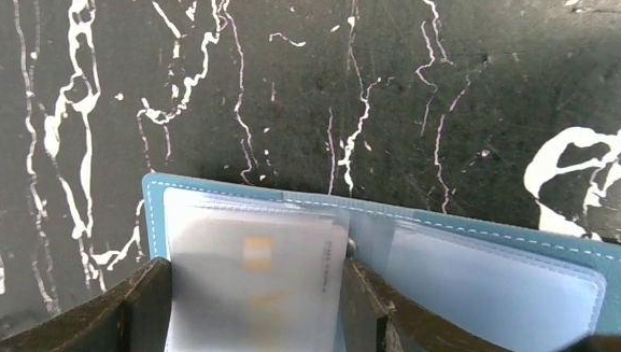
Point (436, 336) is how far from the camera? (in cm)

8.2 cm

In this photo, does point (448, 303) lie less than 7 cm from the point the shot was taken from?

no

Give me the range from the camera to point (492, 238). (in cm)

12.9 cm

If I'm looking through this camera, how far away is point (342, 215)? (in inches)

5.5 in

